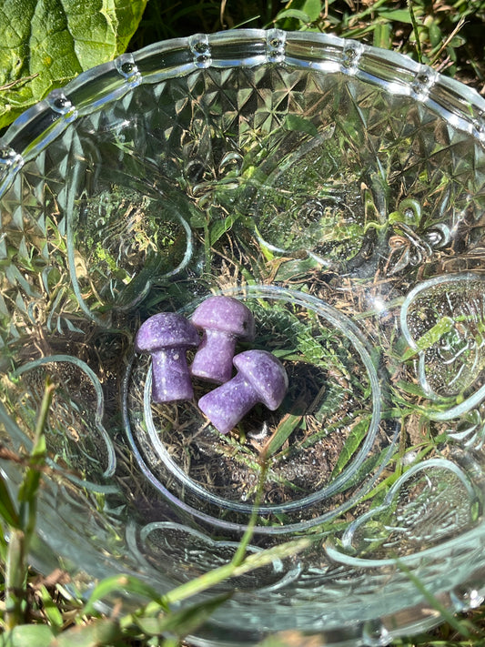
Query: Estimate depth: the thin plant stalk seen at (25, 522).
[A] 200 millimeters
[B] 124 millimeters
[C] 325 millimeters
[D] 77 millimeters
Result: A
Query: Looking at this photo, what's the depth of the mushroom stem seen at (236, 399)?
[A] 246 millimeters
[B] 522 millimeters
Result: A
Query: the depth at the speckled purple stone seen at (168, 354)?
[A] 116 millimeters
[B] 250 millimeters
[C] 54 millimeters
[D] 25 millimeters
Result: B
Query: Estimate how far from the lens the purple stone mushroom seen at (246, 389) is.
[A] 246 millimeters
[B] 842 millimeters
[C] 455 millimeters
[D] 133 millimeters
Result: A
